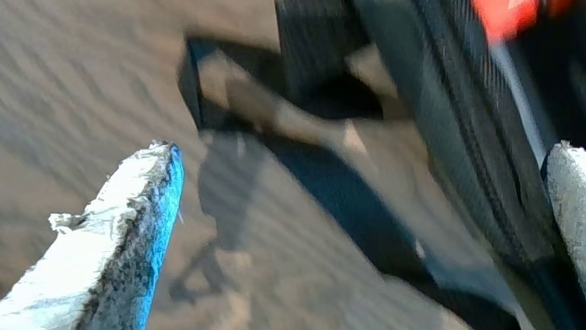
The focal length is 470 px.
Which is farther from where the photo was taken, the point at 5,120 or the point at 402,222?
the point at 5,120

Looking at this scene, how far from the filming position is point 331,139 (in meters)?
0.265

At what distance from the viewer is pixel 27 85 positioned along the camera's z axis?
0.315 metres

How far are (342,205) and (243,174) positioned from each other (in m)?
0.063

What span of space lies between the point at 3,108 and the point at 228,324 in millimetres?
204

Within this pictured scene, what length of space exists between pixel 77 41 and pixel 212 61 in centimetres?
8.7

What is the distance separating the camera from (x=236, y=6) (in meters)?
0.266

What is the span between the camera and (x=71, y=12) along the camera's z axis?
0.295 meters

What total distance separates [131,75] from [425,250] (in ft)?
0.657

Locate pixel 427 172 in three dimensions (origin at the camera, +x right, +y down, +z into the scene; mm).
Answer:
(74, 4, 256)

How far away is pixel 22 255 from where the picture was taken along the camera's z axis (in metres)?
0.349

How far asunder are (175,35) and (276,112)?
0.072 meters

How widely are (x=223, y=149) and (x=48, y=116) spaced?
0.120 m

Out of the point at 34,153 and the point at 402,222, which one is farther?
the point at 34,153

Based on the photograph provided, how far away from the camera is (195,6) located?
0.272m

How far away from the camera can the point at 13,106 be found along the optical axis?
1.054 ft

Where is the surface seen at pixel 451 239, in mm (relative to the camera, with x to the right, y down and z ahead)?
(89, 42, 260)

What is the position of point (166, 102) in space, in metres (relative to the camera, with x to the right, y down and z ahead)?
(-0.074, -0.036, 0.290)

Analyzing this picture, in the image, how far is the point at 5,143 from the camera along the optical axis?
0.330 m

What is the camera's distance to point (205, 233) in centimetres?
30.3
